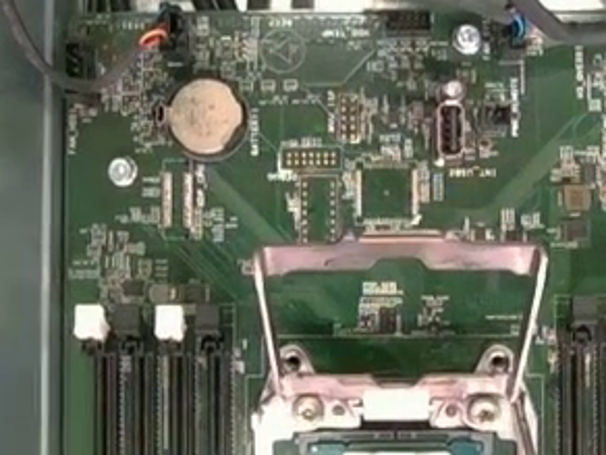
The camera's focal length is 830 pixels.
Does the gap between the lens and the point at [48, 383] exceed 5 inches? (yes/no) Yes.
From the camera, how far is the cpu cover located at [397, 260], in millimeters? 222 millimeters.
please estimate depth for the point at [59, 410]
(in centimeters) 22.6 centimeters.
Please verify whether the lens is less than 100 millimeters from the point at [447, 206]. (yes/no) No.
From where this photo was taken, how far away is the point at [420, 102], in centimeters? 22.4 centimeters.
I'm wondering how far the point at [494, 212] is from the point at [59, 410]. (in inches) 5.1 inches.
